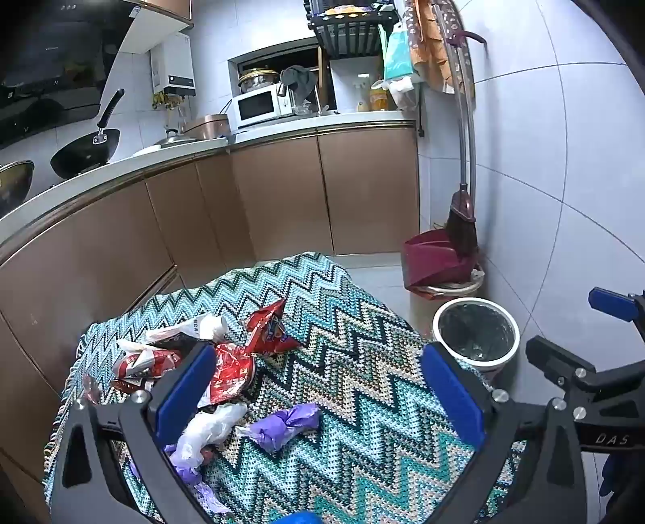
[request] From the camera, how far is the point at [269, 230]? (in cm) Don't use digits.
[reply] One hundred thirty centimetres.
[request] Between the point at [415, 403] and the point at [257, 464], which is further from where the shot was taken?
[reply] The point at [415, 403].
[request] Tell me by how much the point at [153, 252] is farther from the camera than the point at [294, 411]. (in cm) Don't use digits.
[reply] Forty-three centimetres.
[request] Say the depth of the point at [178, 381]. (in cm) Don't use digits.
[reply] Eight centimetres.
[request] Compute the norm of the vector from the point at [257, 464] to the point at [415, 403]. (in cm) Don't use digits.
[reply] Seventeen centimetres.
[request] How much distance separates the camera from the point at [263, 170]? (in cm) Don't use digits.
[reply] One hundred twelve centimetres.
